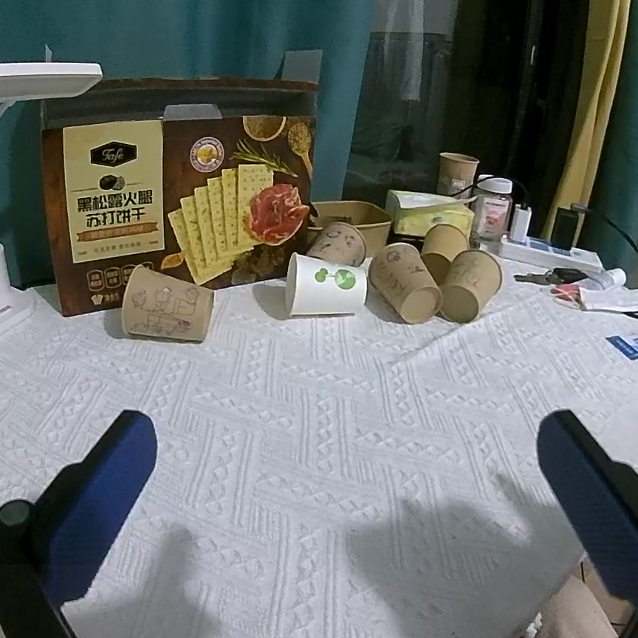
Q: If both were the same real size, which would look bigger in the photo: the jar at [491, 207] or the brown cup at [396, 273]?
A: The brown cup
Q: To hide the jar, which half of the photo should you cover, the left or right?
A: Right
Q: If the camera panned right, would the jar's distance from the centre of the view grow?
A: No
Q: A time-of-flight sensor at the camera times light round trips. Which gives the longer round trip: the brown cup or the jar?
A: The jar
